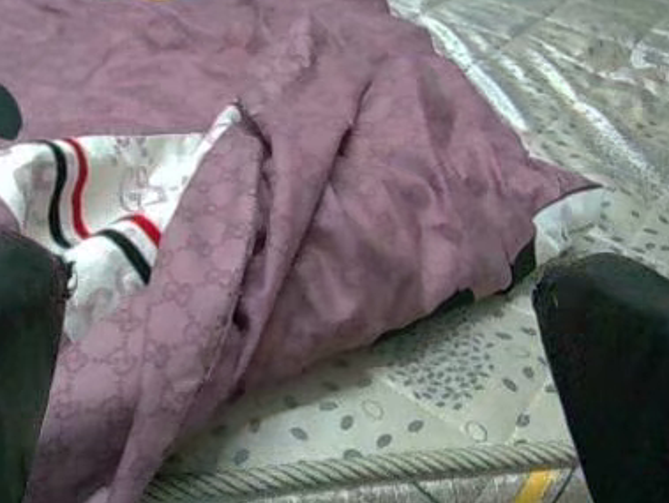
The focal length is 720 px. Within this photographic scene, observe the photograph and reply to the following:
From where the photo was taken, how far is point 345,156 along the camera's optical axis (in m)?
0.358

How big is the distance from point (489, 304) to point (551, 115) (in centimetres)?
26.7

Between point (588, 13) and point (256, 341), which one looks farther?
point (588, 13)

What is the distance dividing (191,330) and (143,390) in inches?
1.02

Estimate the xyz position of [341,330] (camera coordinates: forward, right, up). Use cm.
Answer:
(31.2, 0.2, -3.4)

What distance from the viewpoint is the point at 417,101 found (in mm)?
394

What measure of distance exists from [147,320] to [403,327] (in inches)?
6.33

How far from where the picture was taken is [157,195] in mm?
342

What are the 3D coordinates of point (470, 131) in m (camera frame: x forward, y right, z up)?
(0.424, 0.077, 0.069)

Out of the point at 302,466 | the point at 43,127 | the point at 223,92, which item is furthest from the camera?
the point at 223,92

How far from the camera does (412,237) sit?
13.48 inches

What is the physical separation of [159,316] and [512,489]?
175mm

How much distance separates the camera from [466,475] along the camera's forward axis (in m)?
0.318

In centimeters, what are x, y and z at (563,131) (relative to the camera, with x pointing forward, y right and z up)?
(59.4, 17.9, 9.5)

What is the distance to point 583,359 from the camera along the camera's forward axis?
95 millimetres

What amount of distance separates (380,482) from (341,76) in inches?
8.66

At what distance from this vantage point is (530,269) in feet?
1.366

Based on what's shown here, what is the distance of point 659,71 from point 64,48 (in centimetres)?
55.4

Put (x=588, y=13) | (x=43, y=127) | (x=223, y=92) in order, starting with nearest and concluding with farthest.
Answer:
(x=43, y=127) < (x=223, y=92) < (x=588, y=13)

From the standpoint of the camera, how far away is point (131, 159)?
347mm

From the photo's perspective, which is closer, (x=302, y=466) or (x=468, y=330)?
(x=302, y=466)

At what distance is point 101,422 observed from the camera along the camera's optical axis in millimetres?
233

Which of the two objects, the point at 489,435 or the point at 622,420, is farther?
the point at 489,435
